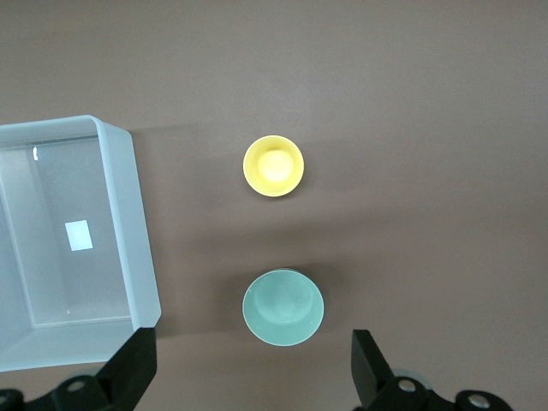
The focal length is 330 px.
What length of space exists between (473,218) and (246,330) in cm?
39.9

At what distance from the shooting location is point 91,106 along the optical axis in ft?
1.613

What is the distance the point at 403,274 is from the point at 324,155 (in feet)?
0.737

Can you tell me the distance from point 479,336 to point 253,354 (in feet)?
1.219

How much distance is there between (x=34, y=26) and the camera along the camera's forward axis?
475mm

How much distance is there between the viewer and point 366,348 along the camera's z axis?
5.10 inches

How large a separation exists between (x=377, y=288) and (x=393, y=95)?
0.969ft

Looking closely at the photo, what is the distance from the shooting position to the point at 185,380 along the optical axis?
0.562 metres

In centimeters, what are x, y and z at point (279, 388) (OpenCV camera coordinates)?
(0.5, 30.4, 56.0)

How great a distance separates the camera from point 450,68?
0.469 metres

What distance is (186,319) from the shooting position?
0.544 m

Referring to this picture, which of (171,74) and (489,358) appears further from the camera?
(489,358)

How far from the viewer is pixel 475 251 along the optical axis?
0.511m

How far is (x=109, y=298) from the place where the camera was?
539mm

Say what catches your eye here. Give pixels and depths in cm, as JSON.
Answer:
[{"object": "bowl", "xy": [282, 306], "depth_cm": 53.6}, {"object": "cup", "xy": [274, 165], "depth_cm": 49.3}]

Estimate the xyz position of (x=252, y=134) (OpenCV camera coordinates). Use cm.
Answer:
(-3.6, -11.1, 49.2)

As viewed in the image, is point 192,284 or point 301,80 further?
point 192,284
